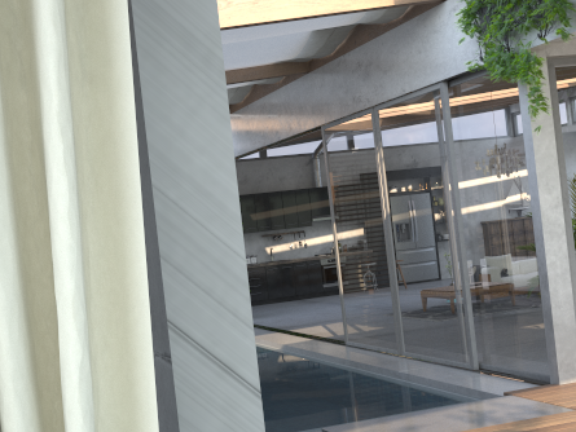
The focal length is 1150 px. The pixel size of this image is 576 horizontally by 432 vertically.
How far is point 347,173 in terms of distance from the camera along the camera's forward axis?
44.2ft

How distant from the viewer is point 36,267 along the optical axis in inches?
67.1

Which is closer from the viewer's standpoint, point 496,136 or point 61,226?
point 61,226

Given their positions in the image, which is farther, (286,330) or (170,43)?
(286,330)

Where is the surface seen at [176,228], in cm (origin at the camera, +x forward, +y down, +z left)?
(182, 2, 17)

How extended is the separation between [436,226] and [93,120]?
9.61 m

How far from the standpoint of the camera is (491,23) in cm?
939

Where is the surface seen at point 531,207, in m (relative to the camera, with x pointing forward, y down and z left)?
(9.28, -0.07, -1.99)

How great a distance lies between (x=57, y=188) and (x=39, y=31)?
0.22 m

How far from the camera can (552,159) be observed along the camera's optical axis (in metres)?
9.19

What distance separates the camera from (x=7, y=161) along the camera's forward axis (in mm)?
1630

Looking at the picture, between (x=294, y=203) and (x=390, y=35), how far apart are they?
12.5 metres

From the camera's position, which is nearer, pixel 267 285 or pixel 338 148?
pixel 338 148

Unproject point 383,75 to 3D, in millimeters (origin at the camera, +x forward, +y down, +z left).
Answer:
(12032, -1475, -1008)

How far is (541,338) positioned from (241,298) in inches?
317

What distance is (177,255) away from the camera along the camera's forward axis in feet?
5.97

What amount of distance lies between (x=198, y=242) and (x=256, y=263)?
873 inches

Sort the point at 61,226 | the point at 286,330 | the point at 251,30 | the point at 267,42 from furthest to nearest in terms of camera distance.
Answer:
the point at 286,330
the point at 267,42
the point at 251,30
the point at 61,226

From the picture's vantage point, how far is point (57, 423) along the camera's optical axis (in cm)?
171

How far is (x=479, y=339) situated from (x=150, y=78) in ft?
30.2

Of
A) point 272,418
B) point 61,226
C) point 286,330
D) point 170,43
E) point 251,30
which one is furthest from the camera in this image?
point 286,330

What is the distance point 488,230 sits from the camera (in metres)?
10.3

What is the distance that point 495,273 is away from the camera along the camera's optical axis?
10.2 metres
